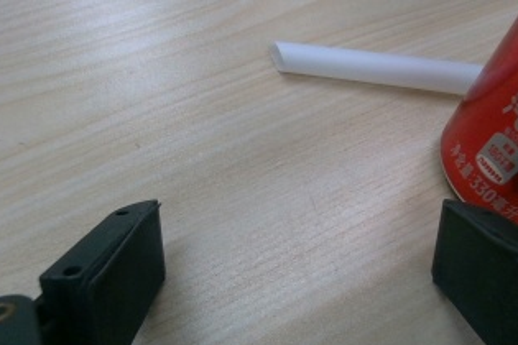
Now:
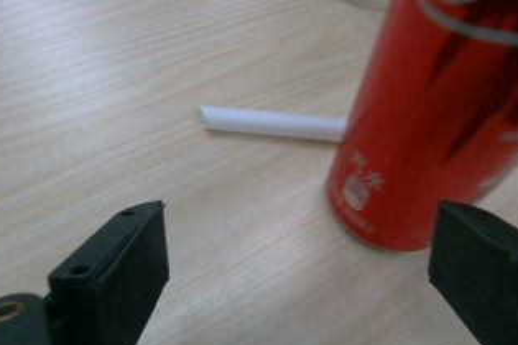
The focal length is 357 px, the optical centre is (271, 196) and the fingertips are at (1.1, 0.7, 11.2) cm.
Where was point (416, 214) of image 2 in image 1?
out of view
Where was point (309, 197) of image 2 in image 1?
[414, 165]
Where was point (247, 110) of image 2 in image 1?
[336, 49]
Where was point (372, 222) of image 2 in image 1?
[516, 202]
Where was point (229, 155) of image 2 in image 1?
[309, 105]
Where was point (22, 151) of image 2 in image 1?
[65, 92]
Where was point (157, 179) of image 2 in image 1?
[219, 131]
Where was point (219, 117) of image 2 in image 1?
[300, 57]
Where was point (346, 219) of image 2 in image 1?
[471, 196]
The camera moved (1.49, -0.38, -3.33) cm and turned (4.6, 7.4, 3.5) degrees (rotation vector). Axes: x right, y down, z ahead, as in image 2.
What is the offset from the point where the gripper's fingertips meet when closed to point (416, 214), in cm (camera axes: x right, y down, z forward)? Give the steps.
Same point in image 1: out of view, so can't triangulate
Depth by eye ≈ 12.3 cm
Right of the camera = (x − centre x) × depth / focal length = (416 − 271) × 12.3 / 357 = 5.0 cm
Down from the camera = (y − centre y) × depth / focal length = (214 − 196) × 12.3 / 357 = 0.6 cm
From the fingertips = (right, down, depth) − fingertips = (5.0, 0.6, 12.3) − (1.1, 0.7, 11.2) = (3.9, -0.1, 1.1) cm
Is that point where the fingertips would close? maybe
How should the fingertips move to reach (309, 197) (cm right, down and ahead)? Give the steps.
Same point in image 1: (414, 165)
Lens distortion: small
With the camera's turn undone = (414, 165) rotated by (-4.6, -7.4, -3.5) degrees = (361, 188)
Disparity in x = 361 − 309 = 52 px
Pixels from centre = 361 − 271 = 90 px
Depth = (focal length × move right − pixels from centre × move ahead) / disparity = (357 × 1.49 − 90 × (-3.33)) / 52 = (531.93 − (-299.7)) / 52 = 831.63 / 52 = 16.0 cm
Right of the camera = (x − centre x) × depth / focal length = (309 − 271) × 16.0 / 357 = 1.7 cm
Down from the camera = (y − centre y) × depth / focal length = (197 − 196) × 16.0 / 357 = 0.0 cm
From the fingertips = (right, down, depth) − fingertips = (1.7, 0.0, 16.0) − (1.1, 0.7, 11.2) = (0.6, -0.7, 4.8) cm
Is that point where the fingertips would close? no
